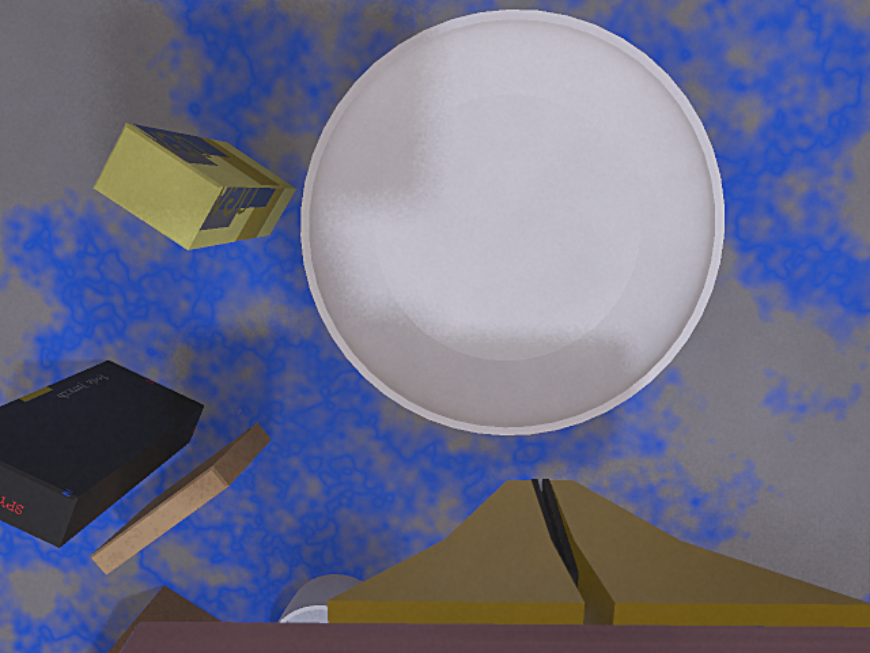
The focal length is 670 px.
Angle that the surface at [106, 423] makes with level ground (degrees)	90 degrees
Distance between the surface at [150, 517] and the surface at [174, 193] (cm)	10.8 centimeters
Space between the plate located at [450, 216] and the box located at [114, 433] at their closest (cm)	6.2 centimeters
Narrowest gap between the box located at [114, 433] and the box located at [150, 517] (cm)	0.9 centimeters
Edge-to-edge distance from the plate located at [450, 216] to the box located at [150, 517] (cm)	4.9 centimeters
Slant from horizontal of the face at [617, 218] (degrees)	0 degrees
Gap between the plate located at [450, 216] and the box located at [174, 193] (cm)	0.8 centimeters
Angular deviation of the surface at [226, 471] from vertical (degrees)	1 degree
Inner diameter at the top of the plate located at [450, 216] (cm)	12.7 centimeters
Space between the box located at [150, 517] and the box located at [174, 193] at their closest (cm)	7.0 centimeters
